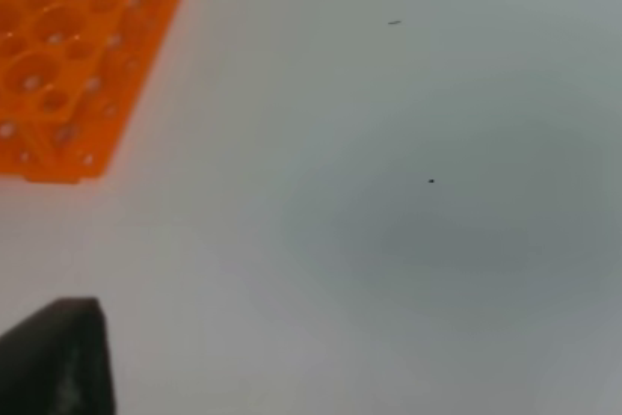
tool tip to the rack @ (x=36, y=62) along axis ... 35.7 centimetres
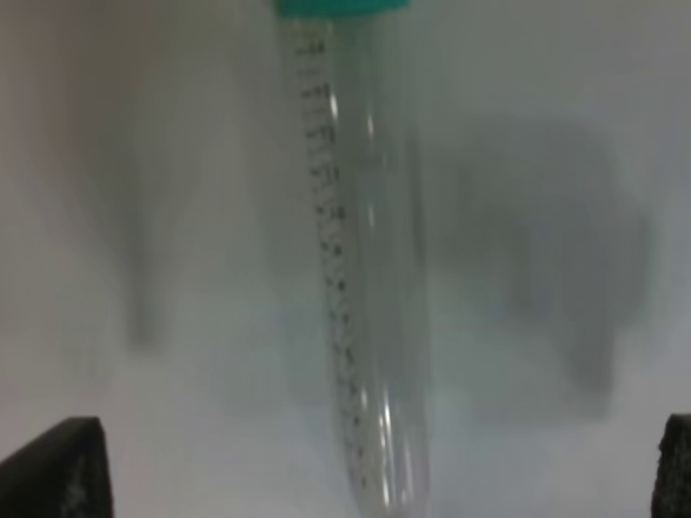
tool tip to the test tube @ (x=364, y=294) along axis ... 3.8 centimetres
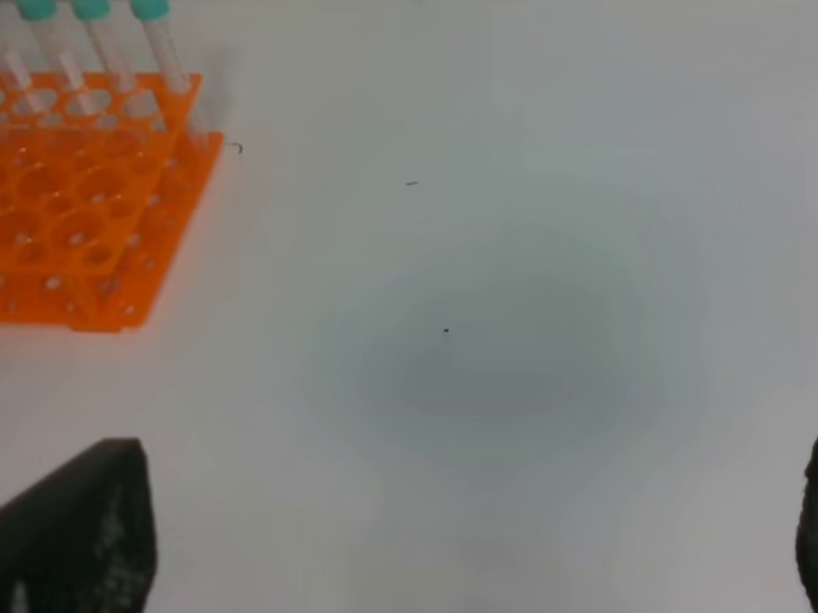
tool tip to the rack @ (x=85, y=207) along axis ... 36.0 centimetres
